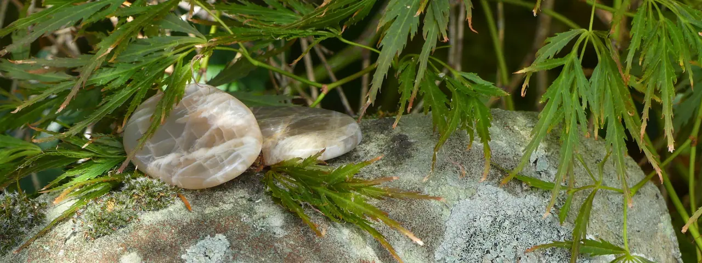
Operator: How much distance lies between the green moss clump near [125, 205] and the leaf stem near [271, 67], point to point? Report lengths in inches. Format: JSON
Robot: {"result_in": 3.6}
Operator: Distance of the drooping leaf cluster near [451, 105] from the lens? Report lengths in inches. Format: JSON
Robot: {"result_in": 11.8}
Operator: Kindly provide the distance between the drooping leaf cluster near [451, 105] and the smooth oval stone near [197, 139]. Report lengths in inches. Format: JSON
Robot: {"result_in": 4.3}
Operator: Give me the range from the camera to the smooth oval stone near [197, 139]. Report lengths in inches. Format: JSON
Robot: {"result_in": 11.6}
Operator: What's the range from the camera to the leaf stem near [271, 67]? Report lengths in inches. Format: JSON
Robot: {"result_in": 12.8}
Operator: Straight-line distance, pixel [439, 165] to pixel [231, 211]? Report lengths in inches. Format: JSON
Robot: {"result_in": 3.8}
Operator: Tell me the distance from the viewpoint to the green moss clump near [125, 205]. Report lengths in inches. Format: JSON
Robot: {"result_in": 11.3}
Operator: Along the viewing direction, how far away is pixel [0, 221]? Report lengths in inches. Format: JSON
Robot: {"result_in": 11.2}
